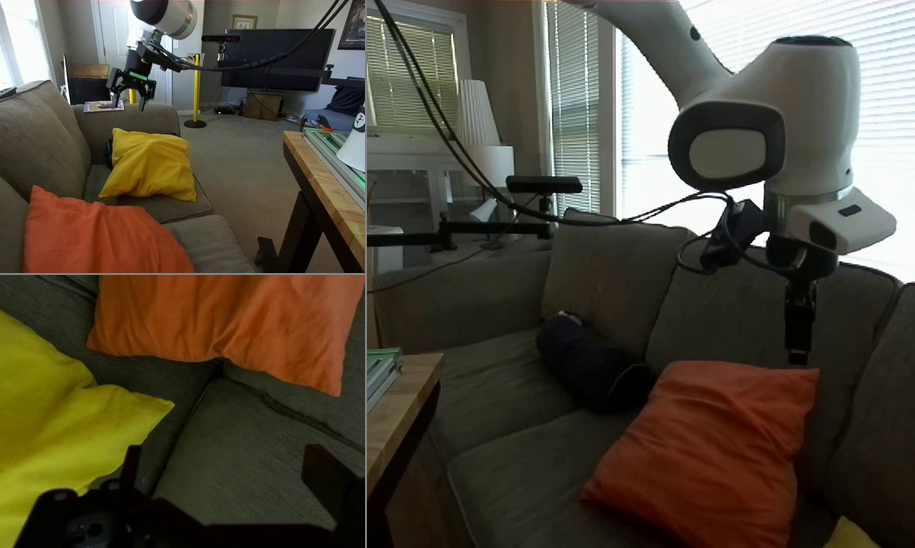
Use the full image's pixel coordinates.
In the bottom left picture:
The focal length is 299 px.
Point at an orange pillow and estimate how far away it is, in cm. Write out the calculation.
Position in the image: (228, 312)
Opposite edges: (99, 285), (348, 331)
Span in pixels = sqrt((348 - 99)**2 + (331 - 285)**2) = 253 px
Physical span ~ 36.7 cm
Depth = focal length * physical span / span in pixels = 299 * 36.7 / 253 = 43.4 cm
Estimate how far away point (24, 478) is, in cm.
34.9
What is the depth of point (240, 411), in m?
0.554
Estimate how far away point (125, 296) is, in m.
0.444
